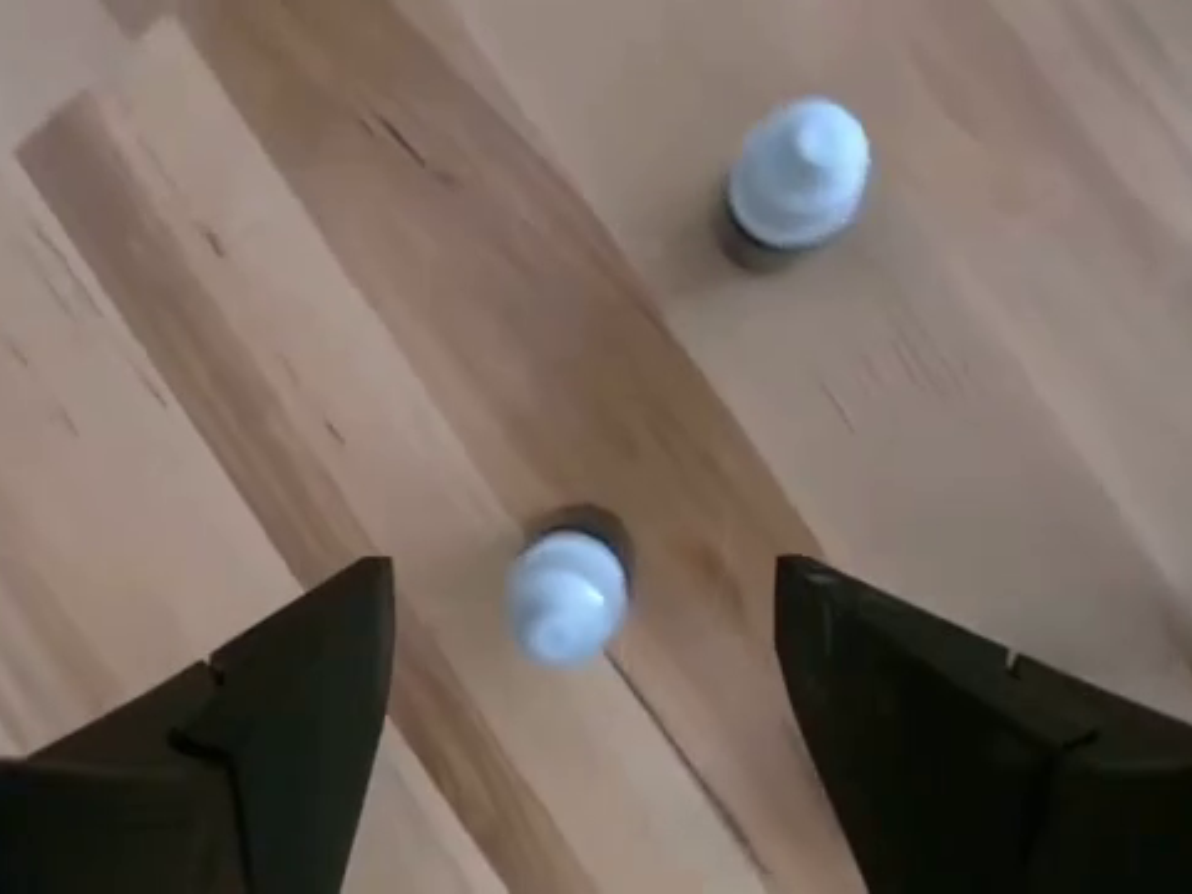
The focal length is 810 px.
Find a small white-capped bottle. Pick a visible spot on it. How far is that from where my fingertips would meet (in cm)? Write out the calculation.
Where the fingertips would meet: at (593, 587), depth ≈ 10.9 cm
Small white-capped bottle: at (798, 175), depth ≈ 10.1 cm
Ahead = object depth - fingertip depth = 10.1 - 10.9 = -0.8 cm
Right of the fingertips ≈ 2.5 cm
Down from the fingertips ≈ -5.3 cm
Distance = √(ahead² + right² + down²) = √((-0.8)² + 2.5² + (-5.3)²) = 5.9 cm
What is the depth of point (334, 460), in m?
0.158
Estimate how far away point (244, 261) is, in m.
0.157
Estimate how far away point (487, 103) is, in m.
0.146
